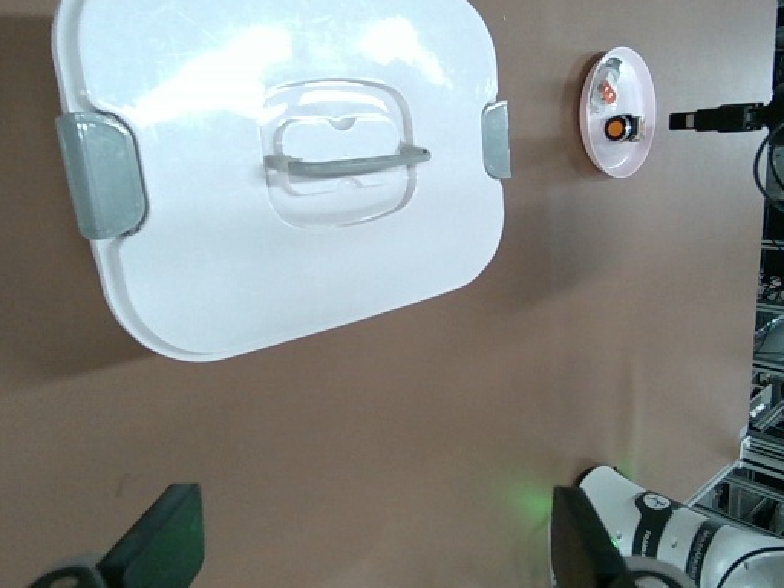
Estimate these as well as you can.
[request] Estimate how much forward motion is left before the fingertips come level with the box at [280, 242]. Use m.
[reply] 0.227
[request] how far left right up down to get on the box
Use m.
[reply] left by 0.076, up by 0.076
